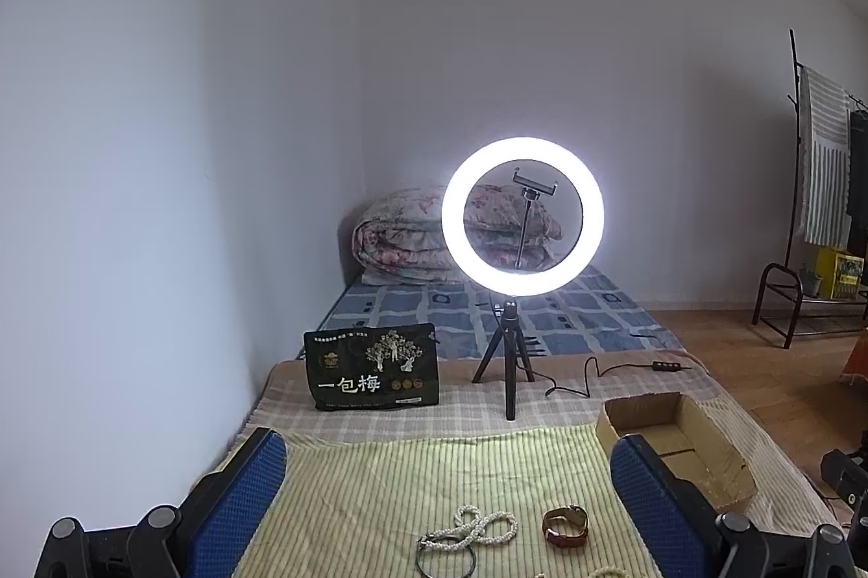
Q: Which of the black printed bag seen at (372, 370) or the brown watch could be photographed in full against the smaller backdrop?
A: the brown watch
Q: To slide the brown watch away from the centre of the photo, which side of it should I push, right or left?
A: left
